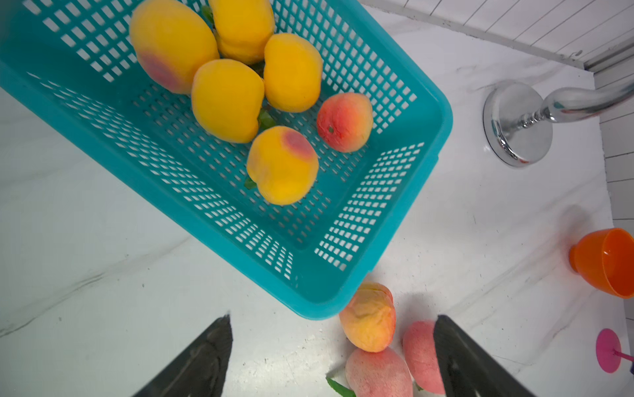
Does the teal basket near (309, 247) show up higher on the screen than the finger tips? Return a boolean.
true

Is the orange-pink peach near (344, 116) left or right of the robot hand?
right

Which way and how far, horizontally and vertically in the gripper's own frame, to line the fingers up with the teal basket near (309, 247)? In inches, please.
left by 0.9 in, down by 3.7 in

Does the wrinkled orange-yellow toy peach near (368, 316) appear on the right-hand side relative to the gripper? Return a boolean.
true

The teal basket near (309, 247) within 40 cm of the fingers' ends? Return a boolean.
true

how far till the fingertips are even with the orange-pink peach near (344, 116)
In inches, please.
7.9 in

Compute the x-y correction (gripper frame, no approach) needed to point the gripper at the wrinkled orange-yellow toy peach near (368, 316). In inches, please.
right by 1.8 in, down by 5.1 in

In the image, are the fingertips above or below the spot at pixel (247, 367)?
above

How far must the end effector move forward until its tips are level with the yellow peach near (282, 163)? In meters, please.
0.152 m

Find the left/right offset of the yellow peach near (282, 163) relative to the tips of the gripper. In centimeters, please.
left by 4.5 cm

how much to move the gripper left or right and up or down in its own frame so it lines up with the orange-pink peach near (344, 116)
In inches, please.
right by 0.8 in, up by 2.1 in

